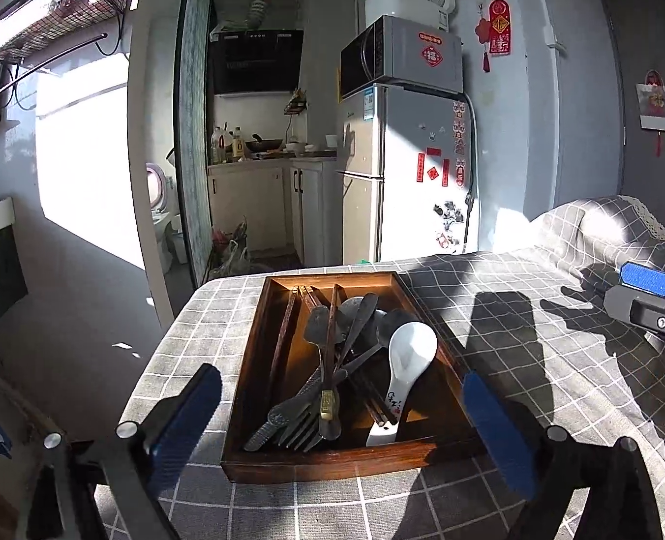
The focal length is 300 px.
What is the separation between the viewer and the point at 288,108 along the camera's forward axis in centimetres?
208.8

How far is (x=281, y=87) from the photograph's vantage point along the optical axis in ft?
7.123

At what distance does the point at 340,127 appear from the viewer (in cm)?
113.2

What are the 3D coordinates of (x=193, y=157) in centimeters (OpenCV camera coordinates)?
(-76.1, -62.1, 144.7)

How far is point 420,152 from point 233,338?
0.867 meters

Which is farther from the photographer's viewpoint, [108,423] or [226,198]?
[226,198]

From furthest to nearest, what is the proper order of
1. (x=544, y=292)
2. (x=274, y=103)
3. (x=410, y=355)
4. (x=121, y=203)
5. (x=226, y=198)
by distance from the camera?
1. (x=274, y=103)
2. (x=226, y=198)
3. (x=121, y=203)
4. (x=544, y=292)
5. (x=410, y=355)

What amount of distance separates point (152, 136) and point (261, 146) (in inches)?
40.92

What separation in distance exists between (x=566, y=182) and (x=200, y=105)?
2.078m

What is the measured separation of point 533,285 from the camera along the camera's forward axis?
0.425 m

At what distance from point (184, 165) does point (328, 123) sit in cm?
121.3

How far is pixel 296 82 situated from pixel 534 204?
6.963ft

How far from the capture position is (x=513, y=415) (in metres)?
0.069

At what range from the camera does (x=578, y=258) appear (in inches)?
18.17

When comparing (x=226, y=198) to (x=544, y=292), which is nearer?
(x=544, y=292)

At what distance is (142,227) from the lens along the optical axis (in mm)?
594

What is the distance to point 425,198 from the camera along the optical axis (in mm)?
988

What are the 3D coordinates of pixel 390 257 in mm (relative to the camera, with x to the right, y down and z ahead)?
(201, -44, 1034)

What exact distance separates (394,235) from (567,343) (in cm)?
76.8

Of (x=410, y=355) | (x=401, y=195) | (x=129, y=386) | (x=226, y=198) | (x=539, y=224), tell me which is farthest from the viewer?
(x=226, y=198)

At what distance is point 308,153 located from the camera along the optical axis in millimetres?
1409

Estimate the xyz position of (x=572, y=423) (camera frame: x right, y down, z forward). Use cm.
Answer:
(20.2, 12.7, 16.9)

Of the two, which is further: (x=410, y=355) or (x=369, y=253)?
(x=369, y=253)
